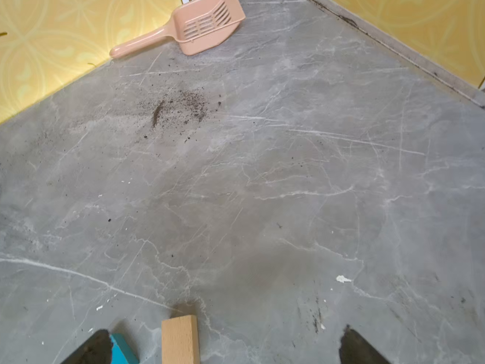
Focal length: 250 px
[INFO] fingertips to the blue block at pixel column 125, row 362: 0.134 m
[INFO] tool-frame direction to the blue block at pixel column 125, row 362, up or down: down
